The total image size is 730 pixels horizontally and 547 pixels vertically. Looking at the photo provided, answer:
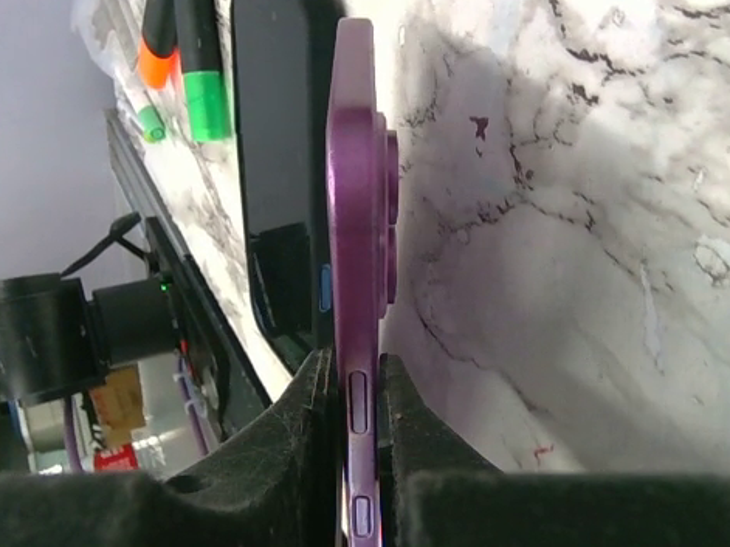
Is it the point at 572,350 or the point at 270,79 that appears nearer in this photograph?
the point at 572,350

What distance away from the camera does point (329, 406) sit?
10.8 cm

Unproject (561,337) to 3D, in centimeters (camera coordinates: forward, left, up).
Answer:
(13.0, -4.3, -1.4)

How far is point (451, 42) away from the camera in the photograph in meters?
0.143

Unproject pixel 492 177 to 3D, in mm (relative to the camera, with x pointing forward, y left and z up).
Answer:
(140, -29, 22)

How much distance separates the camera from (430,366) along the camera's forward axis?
0.180m

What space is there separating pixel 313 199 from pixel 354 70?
0.099m

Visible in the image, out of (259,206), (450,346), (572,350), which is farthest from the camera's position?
(259,206)

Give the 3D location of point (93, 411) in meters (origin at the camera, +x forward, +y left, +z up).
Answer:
(2.430, 1.080, -0.550)

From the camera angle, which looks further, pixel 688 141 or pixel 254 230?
pixel 254 230

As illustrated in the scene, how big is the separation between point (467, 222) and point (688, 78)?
65mm

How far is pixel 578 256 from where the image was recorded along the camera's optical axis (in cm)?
12.1

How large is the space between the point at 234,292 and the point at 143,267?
0.283 m

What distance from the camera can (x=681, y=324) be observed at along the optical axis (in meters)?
0.104

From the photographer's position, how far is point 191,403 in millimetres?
550

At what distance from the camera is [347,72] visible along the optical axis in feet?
0.342

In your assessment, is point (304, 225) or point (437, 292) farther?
point (304, 225)

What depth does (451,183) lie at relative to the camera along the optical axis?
0.503 feet

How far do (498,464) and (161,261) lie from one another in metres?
0.413

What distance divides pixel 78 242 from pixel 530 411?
0.703 m

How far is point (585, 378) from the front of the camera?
126 mm

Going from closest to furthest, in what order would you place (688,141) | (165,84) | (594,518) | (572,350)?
1. (594,518)
2. (688,141)
3. (572,350)
4. (165,84)

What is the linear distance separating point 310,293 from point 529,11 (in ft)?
0.420
